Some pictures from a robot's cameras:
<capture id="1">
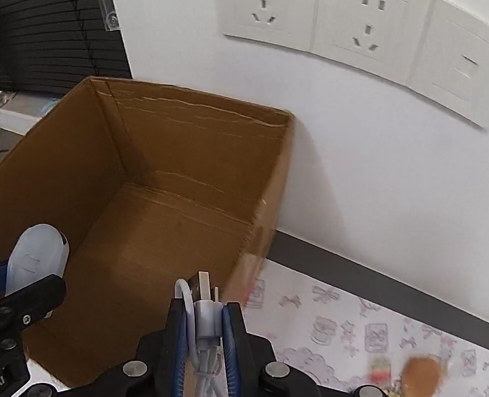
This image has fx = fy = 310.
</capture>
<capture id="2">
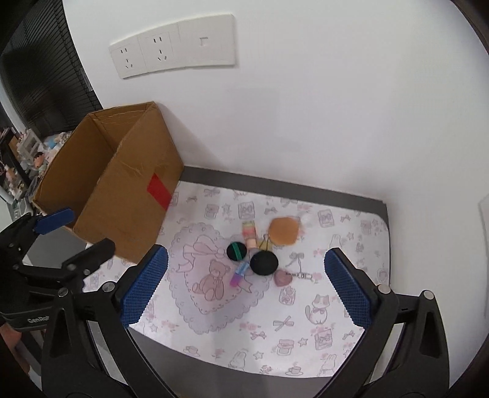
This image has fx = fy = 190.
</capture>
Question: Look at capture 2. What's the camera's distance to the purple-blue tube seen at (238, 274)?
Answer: Depth: 34.7 cm.

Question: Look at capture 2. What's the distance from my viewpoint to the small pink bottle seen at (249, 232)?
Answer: 38.7 cm from the camera.

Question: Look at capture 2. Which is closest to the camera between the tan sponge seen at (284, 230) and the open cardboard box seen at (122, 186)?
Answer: It's the open cardboard box.

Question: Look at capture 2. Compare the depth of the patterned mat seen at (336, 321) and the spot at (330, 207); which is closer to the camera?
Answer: The nearer one is the patterned mat seen at (336, 321).

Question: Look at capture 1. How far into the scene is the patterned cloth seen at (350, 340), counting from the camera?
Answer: Approximately 37.3 cm.

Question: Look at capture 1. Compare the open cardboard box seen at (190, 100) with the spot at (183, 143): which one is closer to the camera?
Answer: The open cardboard box seen at (190, 100) is closer.

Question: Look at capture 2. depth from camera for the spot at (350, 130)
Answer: Approximately 29.2 cm.

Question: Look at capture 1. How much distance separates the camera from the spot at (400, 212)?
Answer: Roughly 33.4 cm from the viewpoint.

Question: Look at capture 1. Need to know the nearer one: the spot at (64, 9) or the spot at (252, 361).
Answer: Pretty sure it's the spot at (252, 361).

